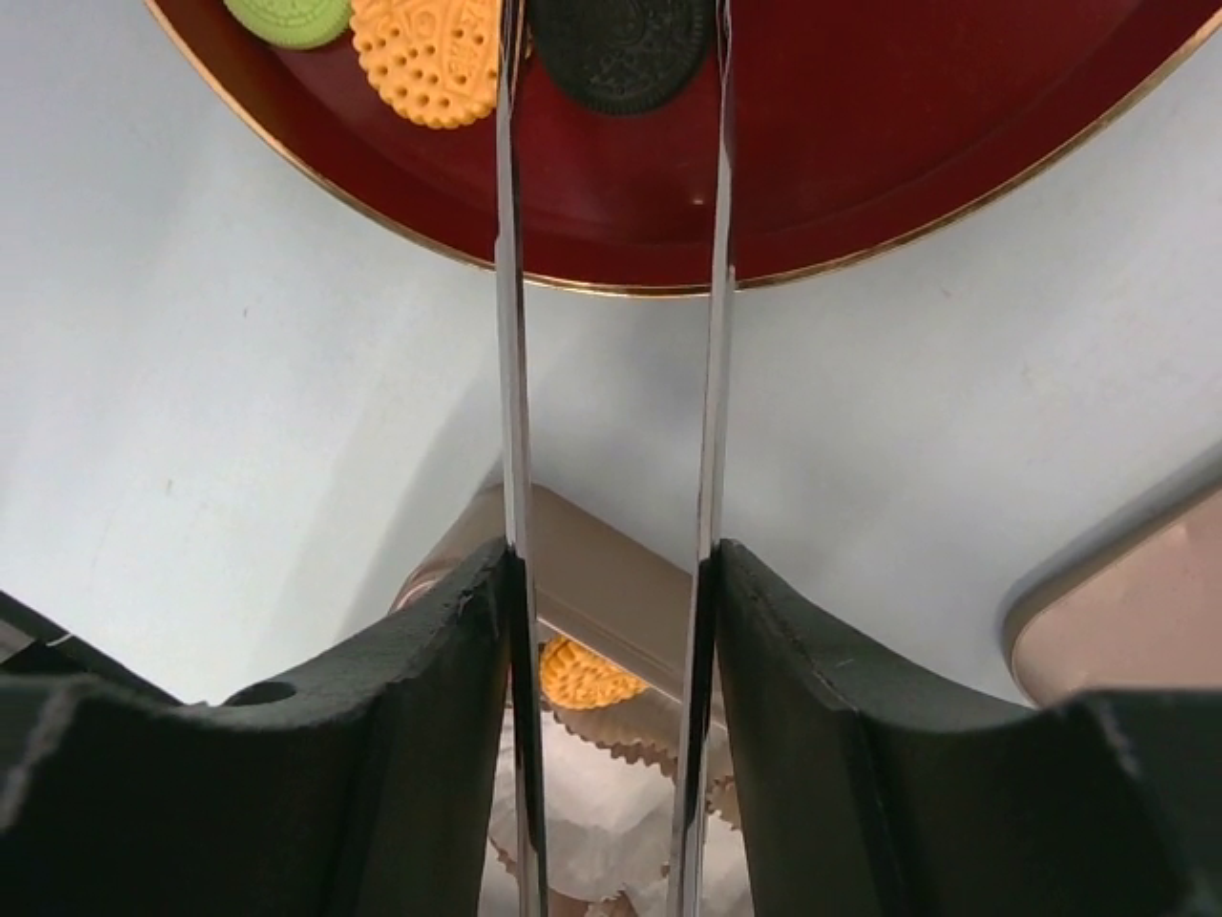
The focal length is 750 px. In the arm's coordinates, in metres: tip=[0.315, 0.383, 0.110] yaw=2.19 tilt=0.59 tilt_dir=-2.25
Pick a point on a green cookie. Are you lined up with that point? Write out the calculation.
Green cookie: pixel (287, 33)
Going straight down, the gripper lands at: (668, 429)
Gap right in the picture: about -0.102 m
Gap up in the picture: about 0.111 m
Picture right, in the arm's axes = (cos(yaw), sin(yaw)) = (cos(2.19), sin(2.19)) = (-0.580, 0.814)
Picture up, in the arm's axes = (-sin(yaw), cos(yaw)) = (-0.814, -0.580)
Move = gap right * picture right + gap up * picture up = -0.102 * (-0.580, 0.814) + 0.111 * (-0.814, -0.580) = (-0.031, -0.147) m
Goal = tip + move = (0.315, 0.383) + (-0.031, -0.147) = (0.284, 0.236) m
Distance to move = sqrt((-0.031)^2 + (-0.147)^2) = 0.150 m
Lined up (within 0.02 m)? 0.150 >= 0.02, so no
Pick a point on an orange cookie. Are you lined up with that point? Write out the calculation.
Orange cookie: pixel (426, 52)
Going straight down, the gripper lands at: (668, 429)
Gap right in the picture: about -0.062 m
Gap up in the picture: about 0.104 m
Picture right, in the arm's axes = (cos(yaw), sin(yaw)) = (cos(2.19), sin(2.19)) = (-0.580, 0.814)
Picture up, in the arm's axes = (-sin(yaw), cos(yaw)) = (-0.814, -0.580)
Move = gap right * picture right + gap up * picture up = -0.062 * (-0.580, 0.814) + 0.104 * (-0.814, -0.580) = (-0.049, -0.111) m
Goal = tip + move = (0.315, 0.383) + (-0.049, -0.111) = (0.266, 0.272) m
Distance to move = sqrt((-0.049)^2 + (-0.111)^2) = 0.121 m
Lined up (within 0.02 m)? 0.121 >= 0.02, so no
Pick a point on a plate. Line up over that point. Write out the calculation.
Plate: pixel (888, 115)
Going straight down, the gripper lands at: (668, 429)
Gap right in the picture: about 0.056 m
Gap up in the picture: about 0.087 m
Picture right, in the arm's axes = (cos(yaw), sin(yaw)) = (cos(2.19), sin(2.19)) = (-0.580, 0.814)
Picture up, in the arm's axes = (-sin(yaw), cos(yaw)) = (-0.814, -0.580)
Move = gap right * picture right + gap up * picture up = 0.056 * (-0.580, 0.814) + 0.087 * (-0.814, -0.580) = (-0.103, -0.005) m
Goal = tip + move = (0.315, 0.383) + (-0.103, -0.005) = (0.212, 0.378) m
Distance to move = sqrt((-0.103)^2 + (-0.005)^2) = 0.103 m
Lined up before the move (within 0.02 m)? 0.103 >= 0.02, so no
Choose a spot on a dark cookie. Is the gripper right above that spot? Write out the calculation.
Dark cookie: pixel (621, 56)
Going straight down, the gripper lands at: (668, 429)
Gap right in the picture: about -0.010 m
Gap up in the picture: about 0.100 m
Picture right, in the arm's axes = (cos(yaw), sin(yaw)) = (cos(2.19), sin(2.19)) = (-0.580, 0.814)
Picture up, in the arm's axes = (-sin(yaw), cos(yaw)) = (-0.814, -0.580)
Move = gap right * picture right + gap up * picture up = -0.010 * (-0.580, 0.814) + 0.100 * (-0.814, -0.580) = (-0.076, -0.066) m
Goal = tip + move = (0.315, 0.383) + (-0.076, -0.066) = (0.239, 0.317) m
Distance to move = sqrt((-0.076)^2 + (-0.066)^2) = 0.101 m
Lined up (within 0.02 m)? 0.101 >= 0.02, so no
